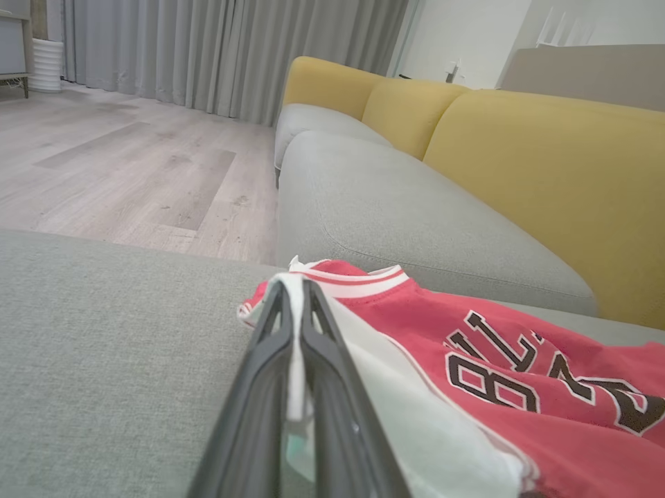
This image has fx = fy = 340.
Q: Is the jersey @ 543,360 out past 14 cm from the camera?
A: Yes
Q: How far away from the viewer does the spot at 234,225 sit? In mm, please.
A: 1224 mm
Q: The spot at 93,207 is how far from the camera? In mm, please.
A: 1056 mm
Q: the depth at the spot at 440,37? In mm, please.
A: 2385 mm
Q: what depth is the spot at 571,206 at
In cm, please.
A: 81.9 cm
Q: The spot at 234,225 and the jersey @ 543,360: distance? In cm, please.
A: 110.4 cm
